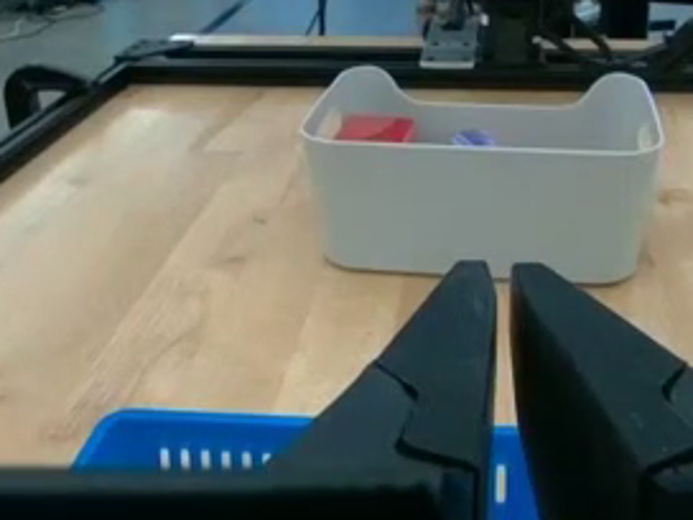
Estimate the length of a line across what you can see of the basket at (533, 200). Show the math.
Real size ≈ 18.2 cm
Edge pixels: (308, 170), (654, 181)
Size in pixels = √((654 − 308)² + (181 − 170)²) = 346 px
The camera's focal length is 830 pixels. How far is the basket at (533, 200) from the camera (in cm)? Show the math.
Distance from the camera = focal length × real size ÷ size in pixels = 830 × 18.2 ÷ 346 = 43.7 cm
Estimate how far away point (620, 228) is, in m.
0.432
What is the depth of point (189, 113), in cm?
73.1
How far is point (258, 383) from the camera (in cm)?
39.1
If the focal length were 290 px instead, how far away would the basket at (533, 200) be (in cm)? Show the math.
Distance from the camera = focal length × real size ÷ size in pixels = 290 × 18.2 ÷ 346 = 15.3 cm
